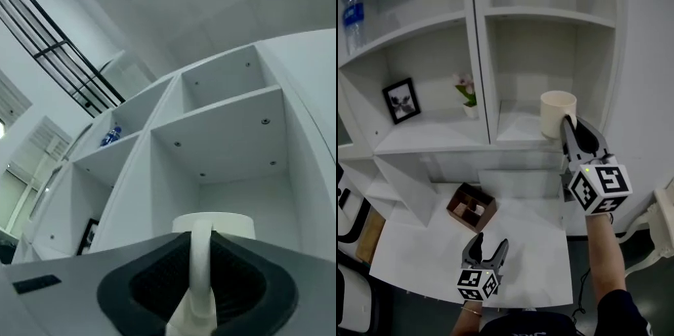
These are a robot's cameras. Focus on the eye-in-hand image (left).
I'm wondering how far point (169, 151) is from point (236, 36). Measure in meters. ~3.691 meters
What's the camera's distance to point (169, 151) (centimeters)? ~35.5 centimeters
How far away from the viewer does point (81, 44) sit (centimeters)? ~230.1 centimeters
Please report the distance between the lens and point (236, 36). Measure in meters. ~2.403 meters
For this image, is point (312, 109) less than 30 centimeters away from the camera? yep
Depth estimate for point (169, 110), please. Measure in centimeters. ~39.0 centimeters
